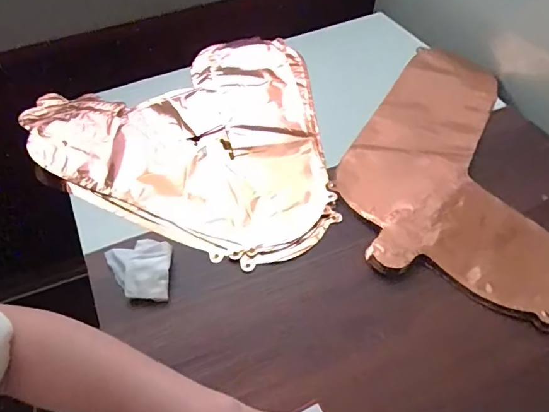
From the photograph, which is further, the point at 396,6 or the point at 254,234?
the point at 396,6

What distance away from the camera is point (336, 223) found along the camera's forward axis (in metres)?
0.494

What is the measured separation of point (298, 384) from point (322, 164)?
0.263m

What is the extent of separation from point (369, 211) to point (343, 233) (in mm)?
40

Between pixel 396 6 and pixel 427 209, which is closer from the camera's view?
pixel 427 209

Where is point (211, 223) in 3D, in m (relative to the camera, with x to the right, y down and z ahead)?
(-0.070, 0.019, 0.478)

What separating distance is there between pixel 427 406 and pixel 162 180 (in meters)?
0.346

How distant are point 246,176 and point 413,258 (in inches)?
7.92

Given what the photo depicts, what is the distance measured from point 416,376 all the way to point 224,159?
310mm

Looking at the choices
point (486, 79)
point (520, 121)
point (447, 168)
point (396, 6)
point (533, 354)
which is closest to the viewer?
point (533, 354)

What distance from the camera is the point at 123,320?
40.7cm

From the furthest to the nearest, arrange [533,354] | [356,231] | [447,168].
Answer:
[447,168] > [356,231] > [533,354]

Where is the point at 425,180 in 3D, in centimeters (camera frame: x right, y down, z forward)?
(17.0, -3.0, 52.7)

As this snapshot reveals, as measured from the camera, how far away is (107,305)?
1.366ft

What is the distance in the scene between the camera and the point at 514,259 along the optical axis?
459mm

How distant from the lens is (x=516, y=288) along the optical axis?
44.3cm

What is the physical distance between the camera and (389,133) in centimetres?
58.2

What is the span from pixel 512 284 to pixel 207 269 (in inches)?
11.41

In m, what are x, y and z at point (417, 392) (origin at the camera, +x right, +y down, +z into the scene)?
(0.117, 0.156, 0.388)

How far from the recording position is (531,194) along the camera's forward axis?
544mm

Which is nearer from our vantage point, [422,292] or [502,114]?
[422,292]

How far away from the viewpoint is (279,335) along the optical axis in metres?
0.409

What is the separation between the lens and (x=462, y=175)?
0.535m
